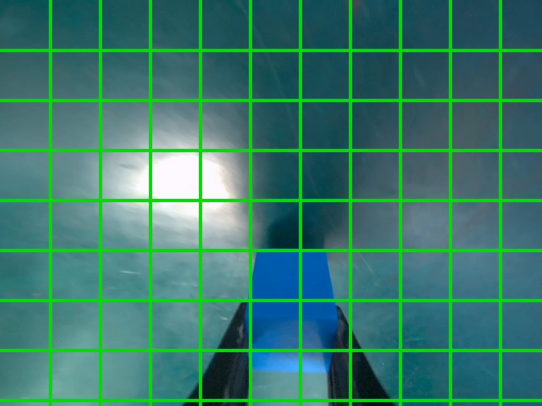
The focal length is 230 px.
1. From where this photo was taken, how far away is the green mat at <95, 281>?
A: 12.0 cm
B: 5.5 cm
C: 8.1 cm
A
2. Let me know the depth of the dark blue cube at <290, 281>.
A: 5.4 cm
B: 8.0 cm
B
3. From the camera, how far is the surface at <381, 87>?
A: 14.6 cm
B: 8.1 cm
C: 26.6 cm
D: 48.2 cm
B
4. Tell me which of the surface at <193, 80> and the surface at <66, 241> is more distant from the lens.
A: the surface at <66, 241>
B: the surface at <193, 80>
A
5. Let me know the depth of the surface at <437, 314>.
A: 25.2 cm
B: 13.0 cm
B
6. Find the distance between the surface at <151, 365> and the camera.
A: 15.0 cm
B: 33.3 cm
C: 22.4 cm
A
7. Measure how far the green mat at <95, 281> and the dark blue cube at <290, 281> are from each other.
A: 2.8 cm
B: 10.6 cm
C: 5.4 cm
B
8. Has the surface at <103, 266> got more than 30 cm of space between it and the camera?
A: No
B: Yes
A
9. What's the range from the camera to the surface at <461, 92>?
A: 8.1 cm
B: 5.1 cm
A
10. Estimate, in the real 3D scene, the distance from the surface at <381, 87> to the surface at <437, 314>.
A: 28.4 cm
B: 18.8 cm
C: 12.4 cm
C
